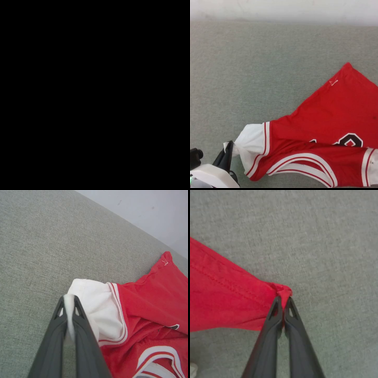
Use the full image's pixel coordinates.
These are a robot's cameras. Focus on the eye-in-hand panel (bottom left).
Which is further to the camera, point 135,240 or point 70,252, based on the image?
point 135,240

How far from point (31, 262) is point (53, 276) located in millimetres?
34

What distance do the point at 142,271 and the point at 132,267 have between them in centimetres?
2.3

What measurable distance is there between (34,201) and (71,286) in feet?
0.60

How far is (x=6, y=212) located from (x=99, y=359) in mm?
220

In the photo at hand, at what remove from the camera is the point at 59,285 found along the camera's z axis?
16.4 cm

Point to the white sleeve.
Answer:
[95, 307]

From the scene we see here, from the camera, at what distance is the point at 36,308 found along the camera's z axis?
0.456 ft

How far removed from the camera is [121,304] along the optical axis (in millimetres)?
171

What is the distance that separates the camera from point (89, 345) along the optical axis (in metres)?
0.06

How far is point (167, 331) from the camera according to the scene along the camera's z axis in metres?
0.22

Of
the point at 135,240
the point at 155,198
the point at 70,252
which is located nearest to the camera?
the point at 70,252

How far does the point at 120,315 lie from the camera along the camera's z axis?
0.509 ft

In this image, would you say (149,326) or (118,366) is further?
(149,326)

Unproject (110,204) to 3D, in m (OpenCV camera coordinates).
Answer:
(0.066, -0.321, 0.524)

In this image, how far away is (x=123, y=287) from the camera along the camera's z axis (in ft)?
0.66

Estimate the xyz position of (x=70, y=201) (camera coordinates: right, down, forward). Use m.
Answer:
(-0.053, -0.184, 0.275)

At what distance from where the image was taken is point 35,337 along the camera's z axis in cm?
13.0
